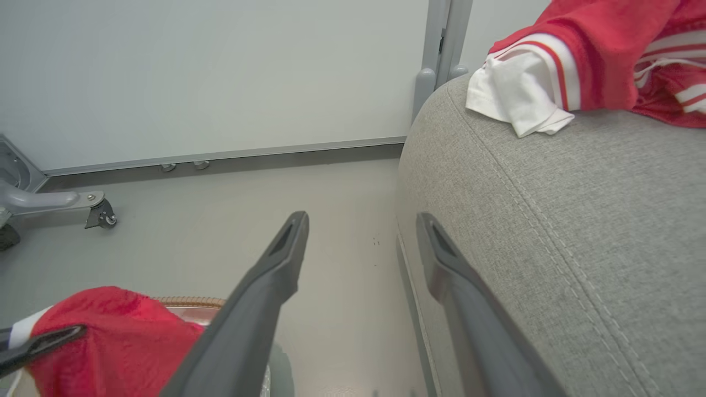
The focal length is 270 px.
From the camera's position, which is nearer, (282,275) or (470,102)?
(282,275)

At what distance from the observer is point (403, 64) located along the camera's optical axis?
560 millimetres

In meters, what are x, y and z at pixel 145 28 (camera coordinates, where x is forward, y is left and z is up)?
(0.473, 0.387, 0.349)

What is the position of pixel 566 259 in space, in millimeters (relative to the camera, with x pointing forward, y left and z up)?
(152, -121, -24)

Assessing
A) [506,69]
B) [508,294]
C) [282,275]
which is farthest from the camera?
[506,69]

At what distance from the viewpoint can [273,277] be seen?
3.19 inches

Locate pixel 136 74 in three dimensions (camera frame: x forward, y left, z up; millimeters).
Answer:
(529, 447, 293)

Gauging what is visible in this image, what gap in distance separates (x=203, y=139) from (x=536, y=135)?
68.7cm

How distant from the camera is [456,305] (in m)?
0.072

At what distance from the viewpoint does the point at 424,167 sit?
0.296 m

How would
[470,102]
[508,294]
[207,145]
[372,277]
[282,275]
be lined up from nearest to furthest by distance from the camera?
[282,275] → [508,294] → [470,102] → [372,277] → [207,145]

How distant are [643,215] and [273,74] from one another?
604 mm

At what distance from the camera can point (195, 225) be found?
636 millimetres

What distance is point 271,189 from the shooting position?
2.329ft

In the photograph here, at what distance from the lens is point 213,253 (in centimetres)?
57.9

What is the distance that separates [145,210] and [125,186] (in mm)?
153

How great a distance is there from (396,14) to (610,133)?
1.498ft

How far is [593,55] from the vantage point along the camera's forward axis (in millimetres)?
176

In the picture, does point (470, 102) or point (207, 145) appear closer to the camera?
point (470, 102)

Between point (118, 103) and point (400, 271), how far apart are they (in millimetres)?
705

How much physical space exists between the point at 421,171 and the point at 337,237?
0.327 m

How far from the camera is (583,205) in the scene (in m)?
0.161
